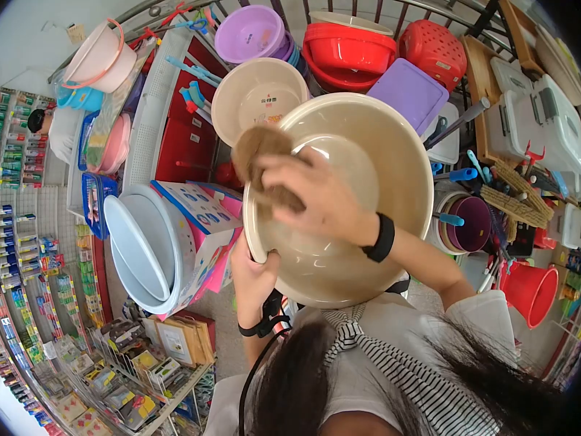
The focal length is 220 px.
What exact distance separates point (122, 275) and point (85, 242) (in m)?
1.733

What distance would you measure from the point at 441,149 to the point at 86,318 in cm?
344.8

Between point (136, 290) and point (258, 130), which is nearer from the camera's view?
point (258, 130)

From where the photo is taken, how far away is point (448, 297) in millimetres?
263

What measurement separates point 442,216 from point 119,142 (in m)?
1.150

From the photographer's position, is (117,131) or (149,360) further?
(149,360)

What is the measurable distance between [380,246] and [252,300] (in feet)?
0.604

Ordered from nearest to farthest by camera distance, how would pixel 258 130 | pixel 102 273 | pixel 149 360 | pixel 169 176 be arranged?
pixel 258 130 < pixel 169 176 < pixel 149 360 < pixel 102 273

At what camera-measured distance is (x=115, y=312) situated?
5.771 ft

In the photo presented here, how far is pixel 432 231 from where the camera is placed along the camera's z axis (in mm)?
793

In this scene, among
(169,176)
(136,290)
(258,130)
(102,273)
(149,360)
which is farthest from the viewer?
(102,273)

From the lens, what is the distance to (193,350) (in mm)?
1312

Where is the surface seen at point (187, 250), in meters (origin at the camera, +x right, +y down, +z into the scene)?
(-0.279, 0.090, 0.555)

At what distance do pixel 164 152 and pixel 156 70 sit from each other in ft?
1.325

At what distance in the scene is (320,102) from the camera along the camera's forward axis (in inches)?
10.92

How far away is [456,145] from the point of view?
79.7 cm

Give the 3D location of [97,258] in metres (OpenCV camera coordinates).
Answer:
(-2.003, 0.437, 1.646)

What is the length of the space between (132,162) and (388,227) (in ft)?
3.114

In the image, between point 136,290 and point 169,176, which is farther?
point 169,176

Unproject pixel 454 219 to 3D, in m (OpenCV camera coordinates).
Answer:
(0.381, 0.004, 0.411)

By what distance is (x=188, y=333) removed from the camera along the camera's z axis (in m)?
1.293

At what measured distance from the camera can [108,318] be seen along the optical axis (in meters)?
1.726

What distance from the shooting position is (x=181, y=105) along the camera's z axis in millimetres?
924
